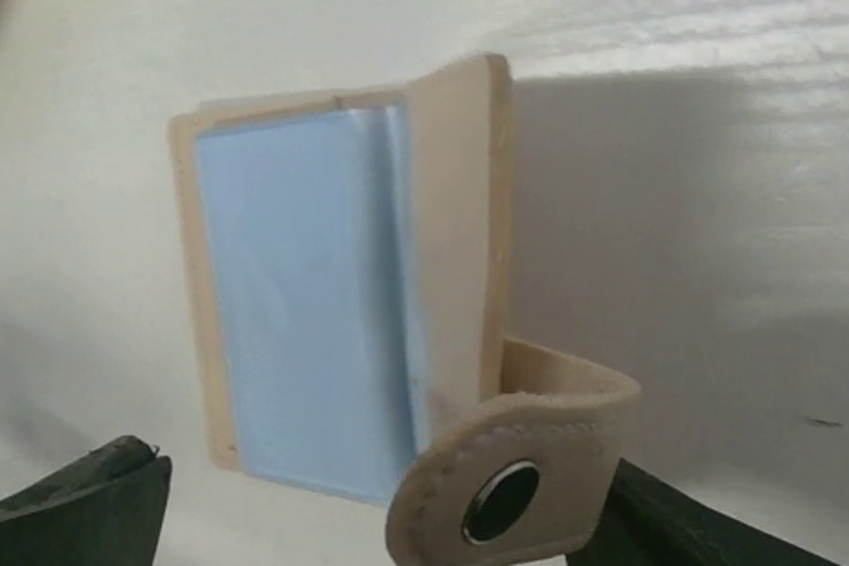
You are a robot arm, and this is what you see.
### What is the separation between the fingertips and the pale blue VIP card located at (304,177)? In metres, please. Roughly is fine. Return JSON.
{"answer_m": 0.09}

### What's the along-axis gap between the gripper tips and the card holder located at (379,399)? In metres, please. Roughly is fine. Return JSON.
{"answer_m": 0.05}

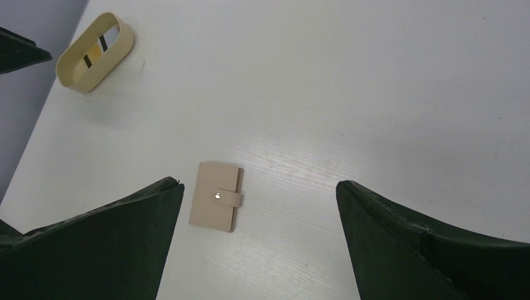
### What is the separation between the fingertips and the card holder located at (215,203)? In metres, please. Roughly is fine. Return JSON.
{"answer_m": 0.30}

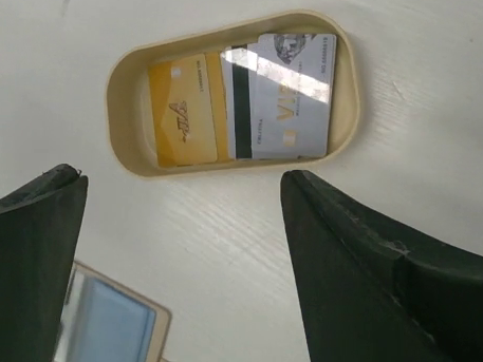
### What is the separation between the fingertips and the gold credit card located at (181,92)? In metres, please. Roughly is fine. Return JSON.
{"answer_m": 0.22}

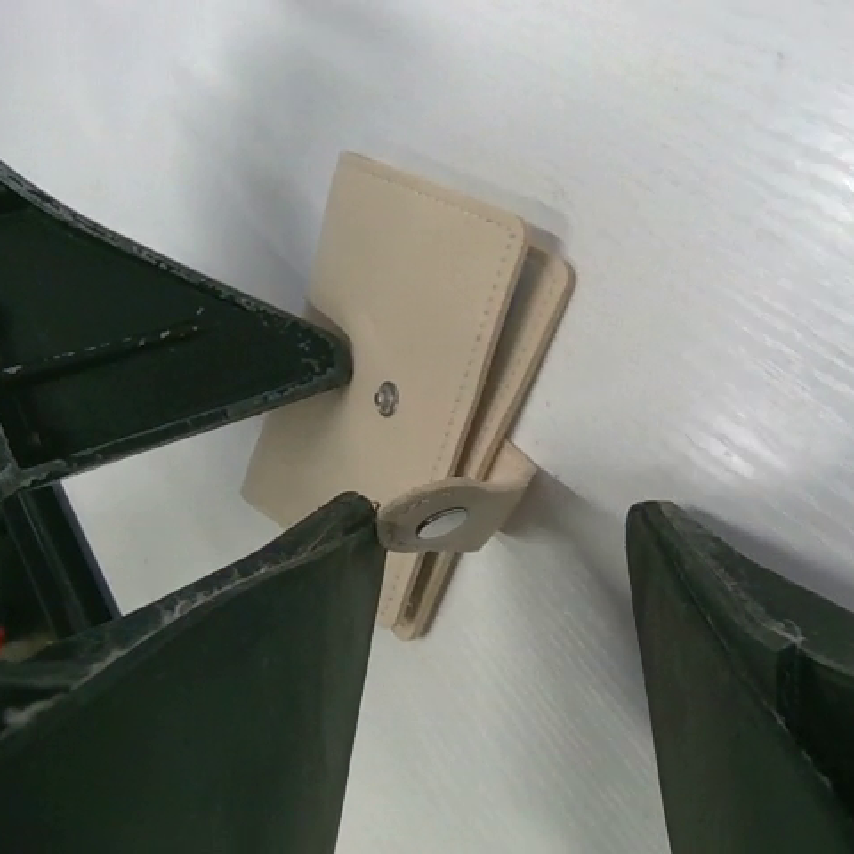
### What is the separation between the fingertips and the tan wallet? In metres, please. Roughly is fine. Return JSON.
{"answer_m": 0.06}

